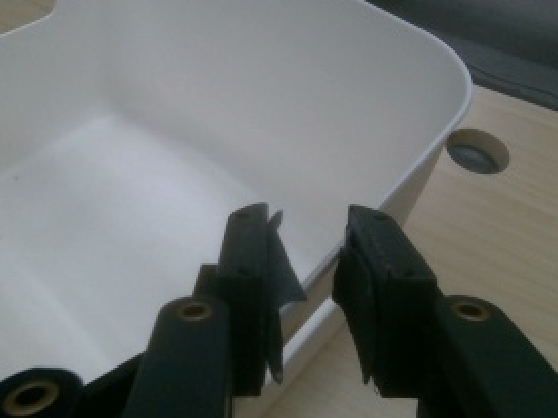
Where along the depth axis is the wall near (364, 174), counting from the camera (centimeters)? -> About 24.3 cm.
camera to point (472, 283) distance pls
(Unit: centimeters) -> About 27.1 cm.
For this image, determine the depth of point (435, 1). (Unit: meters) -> About 1.722 m.
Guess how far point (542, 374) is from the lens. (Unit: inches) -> About 2.2 in.
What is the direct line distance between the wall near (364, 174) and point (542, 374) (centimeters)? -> About 19.1 cm.
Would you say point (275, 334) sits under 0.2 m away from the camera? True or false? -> True.
